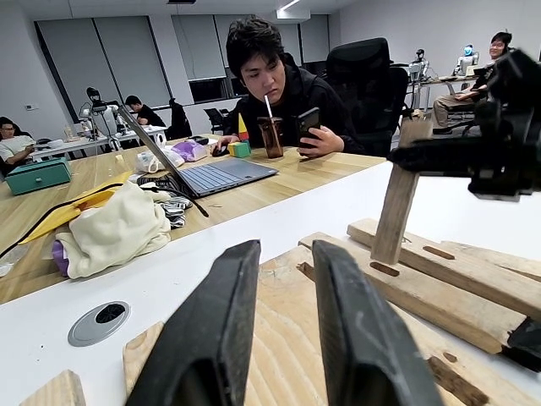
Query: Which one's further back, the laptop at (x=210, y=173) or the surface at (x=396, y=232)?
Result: the laptop at (x=210, y=173)
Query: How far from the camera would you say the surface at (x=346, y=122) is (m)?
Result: 0.939 m
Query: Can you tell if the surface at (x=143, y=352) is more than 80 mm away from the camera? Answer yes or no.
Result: yes
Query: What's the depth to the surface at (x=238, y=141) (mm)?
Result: 1051 mm
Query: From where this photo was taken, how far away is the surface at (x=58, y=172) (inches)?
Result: 36.0 in
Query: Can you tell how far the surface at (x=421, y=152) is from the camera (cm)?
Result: 21.6 cm
